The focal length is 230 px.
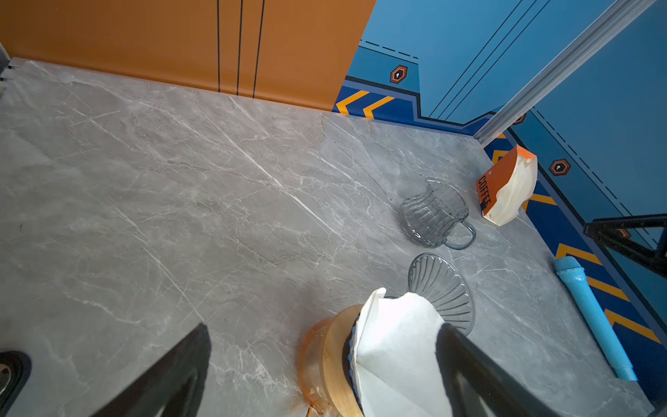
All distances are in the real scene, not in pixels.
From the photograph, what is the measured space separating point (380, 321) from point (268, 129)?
408mm

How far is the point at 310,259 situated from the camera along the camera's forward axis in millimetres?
376

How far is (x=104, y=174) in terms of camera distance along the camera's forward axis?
333mm

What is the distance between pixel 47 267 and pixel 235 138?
295 mm

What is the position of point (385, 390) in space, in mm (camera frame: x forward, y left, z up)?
(205, -53, -153)

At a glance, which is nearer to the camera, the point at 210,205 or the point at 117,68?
the point at 210,205

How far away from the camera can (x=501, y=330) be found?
1.440ft

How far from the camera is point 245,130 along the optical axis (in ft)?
1.53

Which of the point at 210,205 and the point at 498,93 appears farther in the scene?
the point at 498,93

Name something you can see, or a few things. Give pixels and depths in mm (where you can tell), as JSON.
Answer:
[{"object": "white paper coffee filter", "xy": [397, 346], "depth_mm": 221}, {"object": "amber glass dripper", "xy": [335, 364]}]

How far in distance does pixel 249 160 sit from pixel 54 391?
0.34 meters

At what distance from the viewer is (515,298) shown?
0.49 metres

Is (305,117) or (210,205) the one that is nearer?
(210,205)

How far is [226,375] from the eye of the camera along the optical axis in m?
0.27

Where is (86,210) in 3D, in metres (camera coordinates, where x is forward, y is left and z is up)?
(0.303, 0.310, -0.008)

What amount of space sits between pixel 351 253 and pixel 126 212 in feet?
1.10

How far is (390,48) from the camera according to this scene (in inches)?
20.83

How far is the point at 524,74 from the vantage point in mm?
673
